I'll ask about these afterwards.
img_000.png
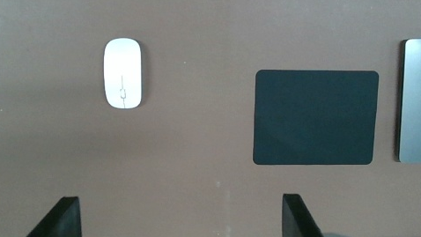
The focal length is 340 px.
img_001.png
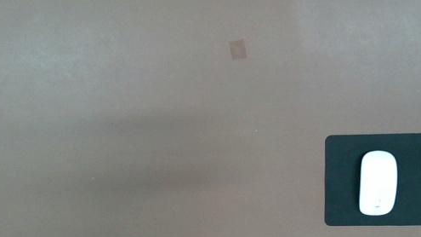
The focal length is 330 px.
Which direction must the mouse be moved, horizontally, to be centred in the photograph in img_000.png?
right
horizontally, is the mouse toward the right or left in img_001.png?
right
